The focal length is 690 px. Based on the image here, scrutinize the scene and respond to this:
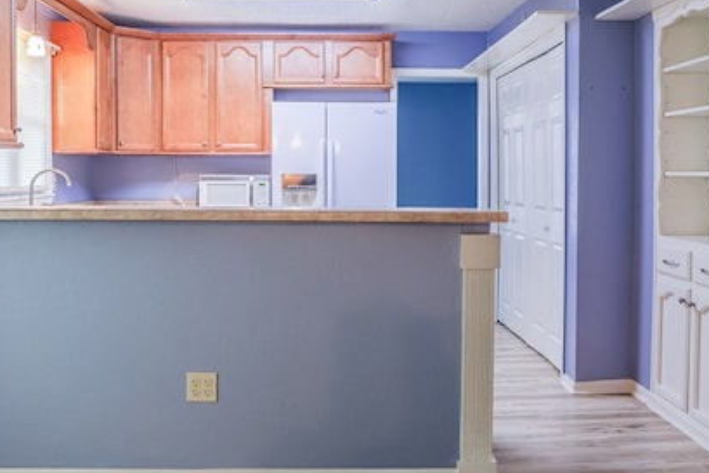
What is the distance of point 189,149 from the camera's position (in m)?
5.32

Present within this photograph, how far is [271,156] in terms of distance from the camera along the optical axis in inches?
215

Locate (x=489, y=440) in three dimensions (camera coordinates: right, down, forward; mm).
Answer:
(515, 778, 2668)

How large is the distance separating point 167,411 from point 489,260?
1337mm

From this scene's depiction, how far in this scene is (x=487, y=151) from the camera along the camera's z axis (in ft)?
19.1

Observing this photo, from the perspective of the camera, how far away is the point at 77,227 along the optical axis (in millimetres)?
2552

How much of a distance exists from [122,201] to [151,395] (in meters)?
3.31

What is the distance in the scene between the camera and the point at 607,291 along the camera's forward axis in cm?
389

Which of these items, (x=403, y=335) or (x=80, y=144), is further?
(x=80, y=144)

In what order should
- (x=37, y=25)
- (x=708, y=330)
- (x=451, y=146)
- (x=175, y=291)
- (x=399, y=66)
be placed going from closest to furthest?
1. (x=175, y=291)
2. (x=708, y=330)
3. (x=37, y=25)
4. (x=399, y=66)
5. (x=451, y=146)

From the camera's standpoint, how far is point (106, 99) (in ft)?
16.4

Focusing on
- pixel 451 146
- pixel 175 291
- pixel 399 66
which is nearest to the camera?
pixel 175 291

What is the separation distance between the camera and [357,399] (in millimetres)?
2629

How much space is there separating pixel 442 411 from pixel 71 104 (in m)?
3.60

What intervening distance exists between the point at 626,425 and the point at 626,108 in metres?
1.69

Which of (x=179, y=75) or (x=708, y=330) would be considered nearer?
(x=708, y=330)

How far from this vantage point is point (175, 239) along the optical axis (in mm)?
2568

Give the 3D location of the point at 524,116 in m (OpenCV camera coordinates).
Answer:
(1.22, -0.87, 4.95)

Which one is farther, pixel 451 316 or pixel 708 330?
pixel 708 330

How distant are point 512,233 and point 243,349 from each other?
3.20m

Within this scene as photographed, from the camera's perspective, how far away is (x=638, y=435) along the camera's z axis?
10.8ft

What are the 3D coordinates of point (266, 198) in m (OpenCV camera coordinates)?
(-0.72, -0.31, 5.54)

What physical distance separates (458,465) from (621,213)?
6.27ft
